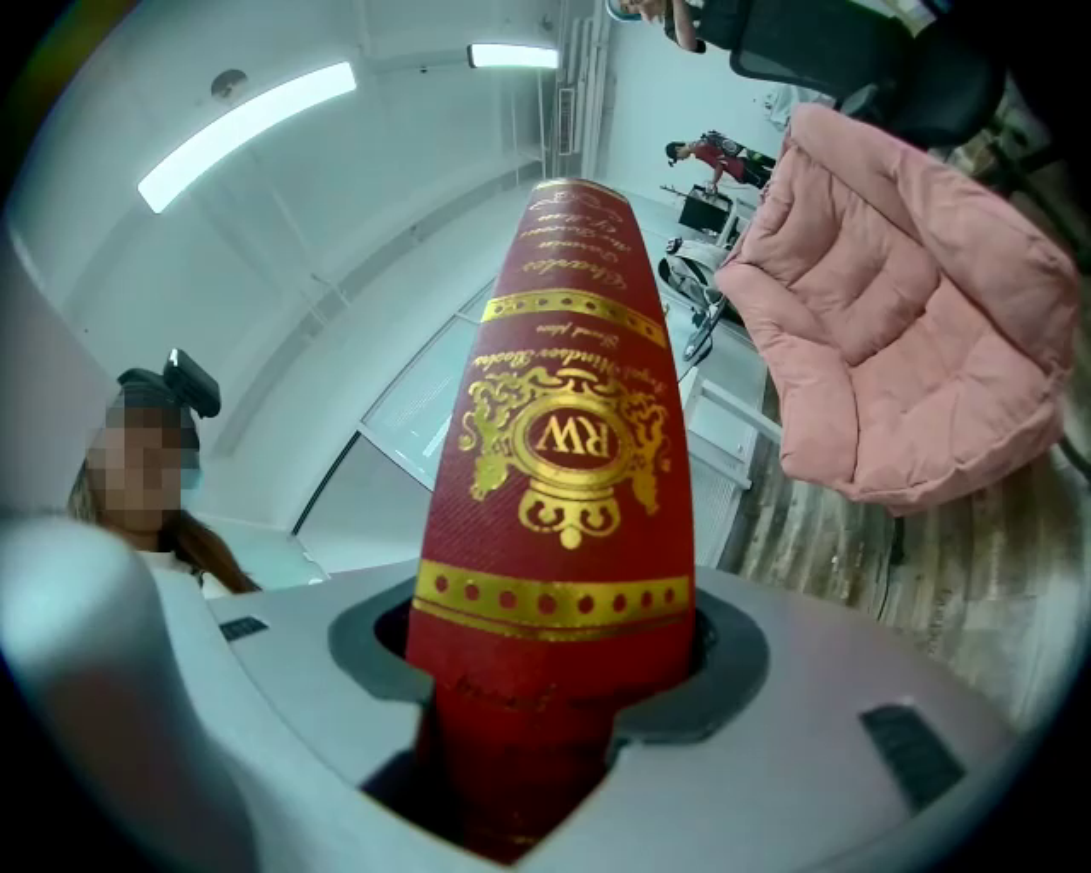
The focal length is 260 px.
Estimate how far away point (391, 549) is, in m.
1.324
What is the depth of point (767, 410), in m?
1.364
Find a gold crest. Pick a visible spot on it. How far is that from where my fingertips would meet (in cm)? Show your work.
Where the fingertips would meet: at (532, 551), depth ~ 10.7 cm
Gold crest: at (582, 435), depth ~ 6.4 cm
Ahead = object depth - fingertip depth = 6.4 - 10.7 = -4.3 cm
Right of the fingertips ~ 1.5 cm
Down from the fingertips ~ -5.2 cm
Distance = sqrt(ahead**2 + right**2 + down**2) = sqrt((-4.3)**2 + 1.5**2 + (-5.2)**2) = 6.9 cm
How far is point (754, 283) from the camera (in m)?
0.555
